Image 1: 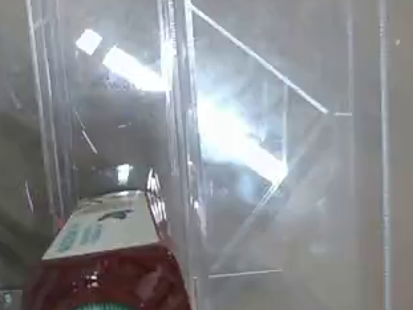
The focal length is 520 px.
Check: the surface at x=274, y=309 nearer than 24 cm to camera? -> no
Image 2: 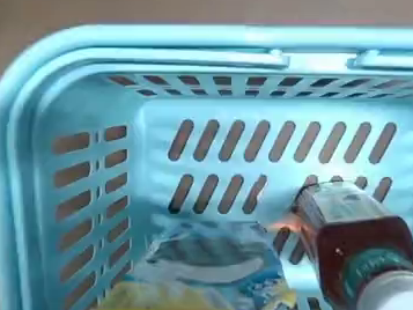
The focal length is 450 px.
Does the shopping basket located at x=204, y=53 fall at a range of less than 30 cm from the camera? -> yes
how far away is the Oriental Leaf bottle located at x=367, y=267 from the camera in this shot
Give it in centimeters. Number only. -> 22.7
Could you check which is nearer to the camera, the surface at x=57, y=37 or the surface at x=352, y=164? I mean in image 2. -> surface at x=57, y=37
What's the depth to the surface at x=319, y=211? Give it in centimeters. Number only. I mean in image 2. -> 30.7
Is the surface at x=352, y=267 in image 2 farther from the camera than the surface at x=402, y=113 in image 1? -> no
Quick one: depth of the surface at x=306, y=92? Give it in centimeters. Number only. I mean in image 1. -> 38.5
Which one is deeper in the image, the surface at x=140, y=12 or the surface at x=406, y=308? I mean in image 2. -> surface at x=140, y=12
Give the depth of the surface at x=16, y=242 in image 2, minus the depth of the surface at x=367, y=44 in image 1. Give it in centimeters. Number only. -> -16.1
